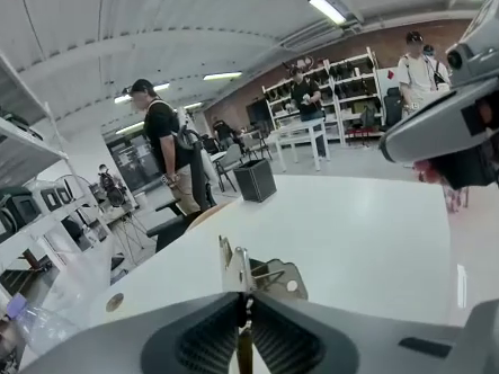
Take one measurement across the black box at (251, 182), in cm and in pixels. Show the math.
Real size ≈ 11.2 cm
Edges: (239, 187), (272, 176)
Size in pixels = √((272 − 239)² + (187 − 176)²) = 35 px
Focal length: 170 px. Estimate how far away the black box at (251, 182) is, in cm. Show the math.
Distance = focal length × real size / size in pixels = 170 × 11.2 / 35 = 54.4 cm
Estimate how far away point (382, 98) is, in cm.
249.3
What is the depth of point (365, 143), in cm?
312.8
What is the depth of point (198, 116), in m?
4.961
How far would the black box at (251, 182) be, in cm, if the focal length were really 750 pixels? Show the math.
Distance = focal length × real size / size in pixels = 750 × 11.2 / 35 = 240.0 cm
